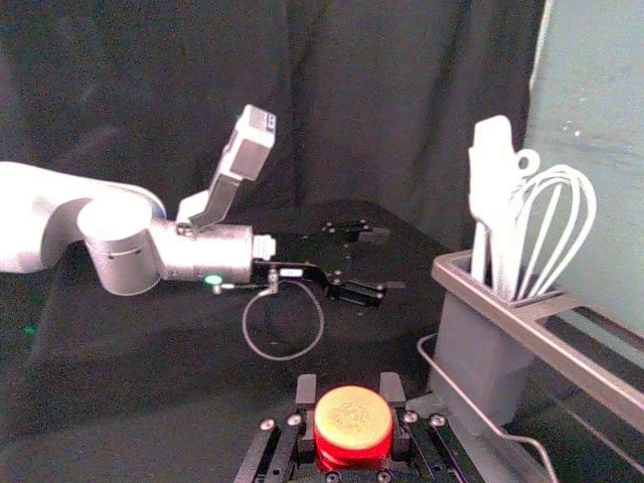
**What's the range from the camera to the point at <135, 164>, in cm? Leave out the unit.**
71.0

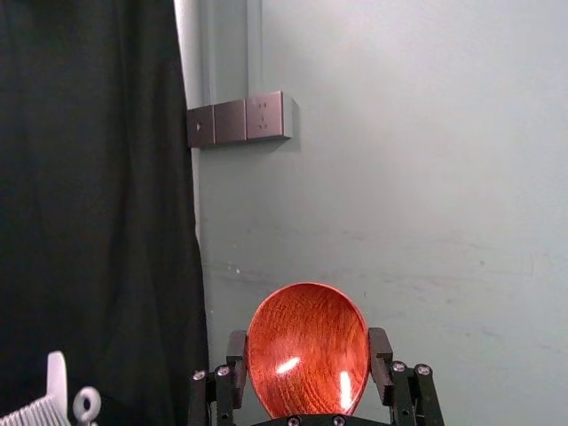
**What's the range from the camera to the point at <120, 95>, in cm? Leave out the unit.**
73.6

